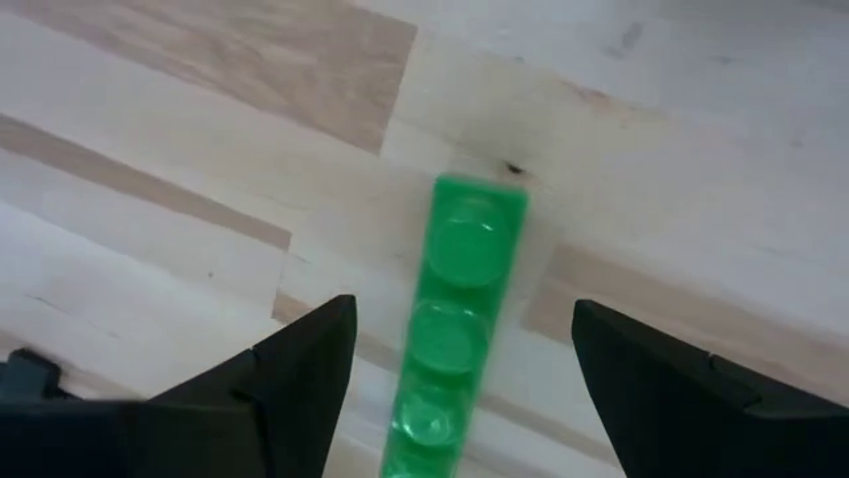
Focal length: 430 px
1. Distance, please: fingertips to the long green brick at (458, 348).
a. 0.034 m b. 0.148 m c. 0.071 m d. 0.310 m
a
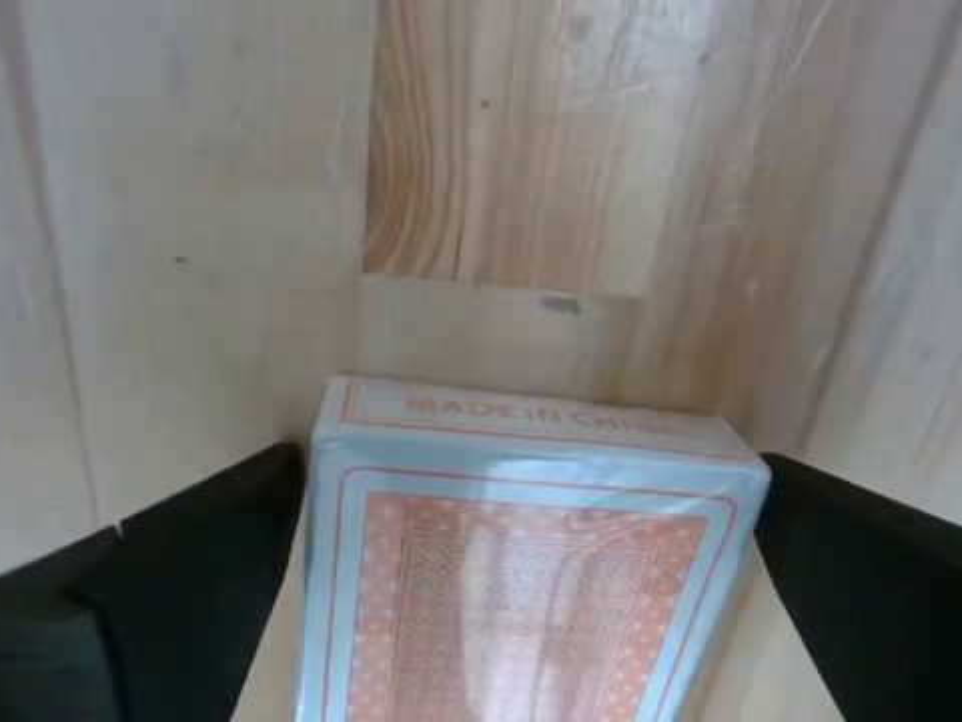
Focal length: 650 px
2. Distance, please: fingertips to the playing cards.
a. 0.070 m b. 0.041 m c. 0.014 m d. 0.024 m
c
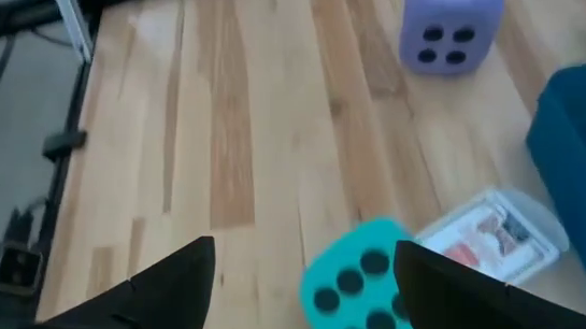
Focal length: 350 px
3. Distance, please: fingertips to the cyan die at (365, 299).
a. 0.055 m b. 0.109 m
b
